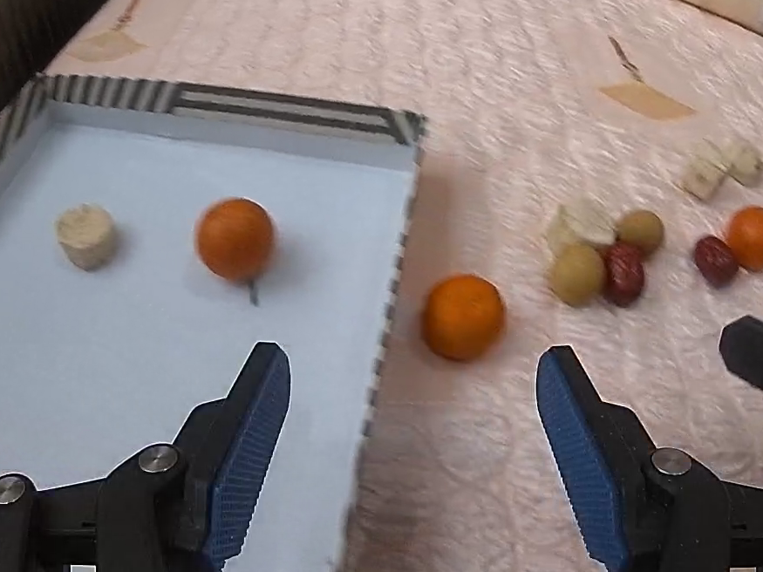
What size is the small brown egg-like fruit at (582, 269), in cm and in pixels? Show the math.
Actual size: about 2.6 cm
Edges: (560, 299), (597, 251)
Size in the image = sqrt((597 - 560)^2 + (299 - 251)^2) = 61 px
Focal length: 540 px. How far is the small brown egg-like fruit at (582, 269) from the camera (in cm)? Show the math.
Depth = focal length * actual size / size in the image = 540 * 2.6 / 61 = 23.0 cm
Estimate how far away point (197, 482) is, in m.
0.07
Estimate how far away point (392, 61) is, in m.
0.33
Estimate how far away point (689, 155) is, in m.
0.31
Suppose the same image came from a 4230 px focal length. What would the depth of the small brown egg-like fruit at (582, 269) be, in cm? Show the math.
Depth = focal length * actual size / size in the image = 4230 * 2.6 / 61 = 180.3 cm
